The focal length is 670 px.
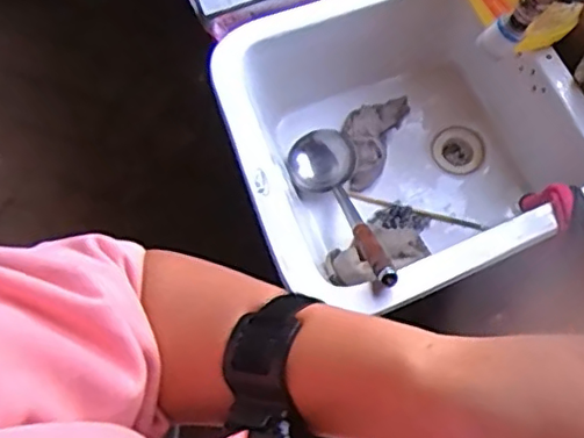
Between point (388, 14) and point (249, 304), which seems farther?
point (388, 14)

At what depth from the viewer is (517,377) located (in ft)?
0.853

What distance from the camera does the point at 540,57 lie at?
0.893 m

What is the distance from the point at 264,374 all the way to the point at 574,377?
0.144 meters

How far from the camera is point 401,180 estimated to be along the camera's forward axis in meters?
1.047

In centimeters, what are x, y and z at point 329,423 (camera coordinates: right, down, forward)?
(1.9, 9.4, 32.8)

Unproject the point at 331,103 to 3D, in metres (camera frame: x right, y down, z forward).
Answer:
(0.067, -0.192, 1.110)

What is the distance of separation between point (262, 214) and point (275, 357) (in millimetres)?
544

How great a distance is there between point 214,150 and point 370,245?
1178 millimetres

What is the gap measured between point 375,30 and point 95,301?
0.773 m

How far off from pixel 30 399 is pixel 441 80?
0.905 m

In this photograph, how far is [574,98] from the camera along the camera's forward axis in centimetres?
87.4

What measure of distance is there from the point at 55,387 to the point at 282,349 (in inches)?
3.74

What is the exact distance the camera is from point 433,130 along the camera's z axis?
1076mm

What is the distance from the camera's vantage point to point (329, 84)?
1.086 m

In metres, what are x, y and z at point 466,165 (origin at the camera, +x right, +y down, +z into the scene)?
(0.279, -0.085, 1.045)

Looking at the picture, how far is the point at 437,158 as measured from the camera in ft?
3.504

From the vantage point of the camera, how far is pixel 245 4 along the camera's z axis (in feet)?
3.179

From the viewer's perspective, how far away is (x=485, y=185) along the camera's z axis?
1028 millimetres
